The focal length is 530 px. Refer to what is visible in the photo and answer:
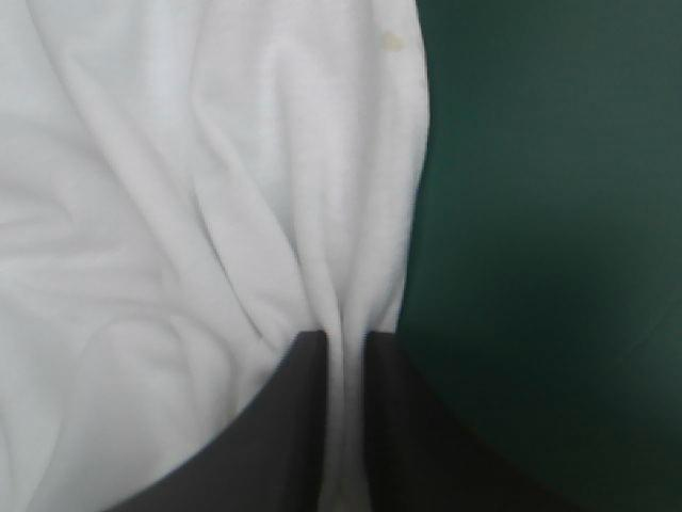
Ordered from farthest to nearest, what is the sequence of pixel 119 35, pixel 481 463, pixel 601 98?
1. pixel 119 35
2. pixel 601 98
3. pixel 481 463

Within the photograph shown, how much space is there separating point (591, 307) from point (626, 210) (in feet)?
0.071

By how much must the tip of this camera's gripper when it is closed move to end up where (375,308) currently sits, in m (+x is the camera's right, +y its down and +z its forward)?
(0.007, -0.014, 0.001)

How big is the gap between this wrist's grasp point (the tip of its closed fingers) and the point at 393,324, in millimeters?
15

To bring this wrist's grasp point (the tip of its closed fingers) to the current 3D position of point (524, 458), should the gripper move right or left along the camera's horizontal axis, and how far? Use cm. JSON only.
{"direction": "right", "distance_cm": 3.9}

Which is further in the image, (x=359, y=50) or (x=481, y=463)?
(x=359, y=50)

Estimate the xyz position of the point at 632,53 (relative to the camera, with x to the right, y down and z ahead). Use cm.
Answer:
(6.2, -3.8, 11.3)

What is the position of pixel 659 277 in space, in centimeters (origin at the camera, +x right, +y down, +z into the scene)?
(6.5, 1.0, 10.9)

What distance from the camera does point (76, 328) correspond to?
0.150 metres

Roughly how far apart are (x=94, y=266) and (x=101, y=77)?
0.176ft

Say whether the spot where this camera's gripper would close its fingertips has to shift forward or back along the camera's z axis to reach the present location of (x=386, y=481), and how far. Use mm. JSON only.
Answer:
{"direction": "back", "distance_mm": 38}

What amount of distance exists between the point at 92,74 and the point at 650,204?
0.478 ft

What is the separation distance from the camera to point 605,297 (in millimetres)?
112

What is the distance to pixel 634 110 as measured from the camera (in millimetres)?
112

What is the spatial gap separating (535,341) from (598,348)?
0.012 metres

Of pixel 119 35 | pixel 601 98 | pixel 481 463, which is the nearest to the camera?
pixel 481 463

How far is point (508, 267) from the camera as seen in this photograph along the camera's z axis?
118 millimetres

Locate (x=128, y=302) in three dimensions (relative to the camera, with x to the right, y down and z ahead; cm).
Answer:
(-5.9, 2.0, 14.8)

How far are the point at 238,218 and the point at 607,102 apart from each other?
9.1 cm

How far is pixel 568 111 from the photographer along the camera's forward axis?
0.116m

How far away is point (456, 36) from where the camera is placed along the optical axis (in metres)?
0.127

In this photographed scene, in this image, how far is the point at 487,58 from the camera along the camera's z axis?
0.124 meters

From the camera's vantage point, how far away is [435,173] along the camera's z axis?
4.95 inches

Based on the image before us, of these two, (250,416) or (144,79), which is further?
(144,79)

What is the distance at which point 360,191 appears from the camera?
12.9 cm
